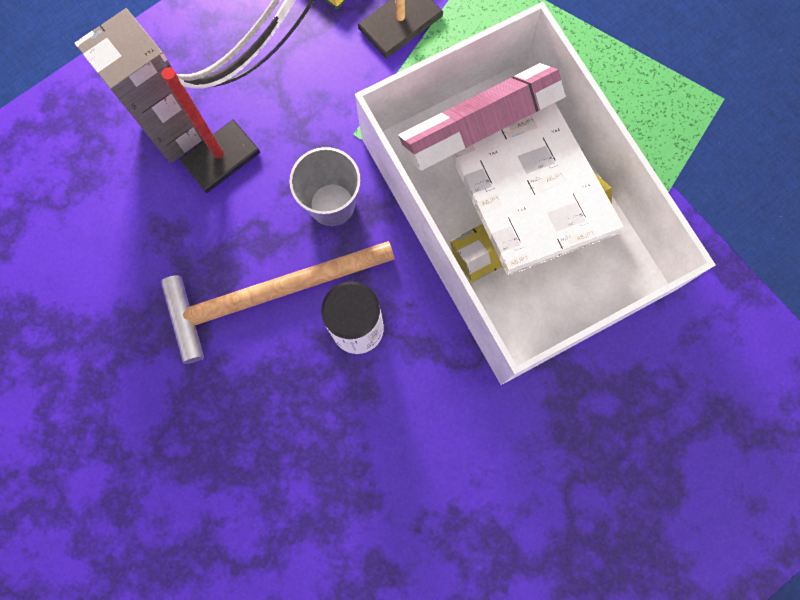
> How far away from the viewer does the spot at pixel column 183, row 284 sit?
About 91.6 cm.
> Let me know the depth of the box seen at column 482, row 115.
About 84.0 cm.
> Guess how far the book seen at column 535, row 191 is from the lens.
About 85.3 cm.
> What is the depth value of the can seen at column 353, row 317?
About 79.4 cm.
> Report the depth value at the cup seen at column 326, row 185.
About 95.3 cm.
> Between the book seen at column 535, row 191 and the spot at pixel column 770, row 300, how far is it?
About 34.5 cm.
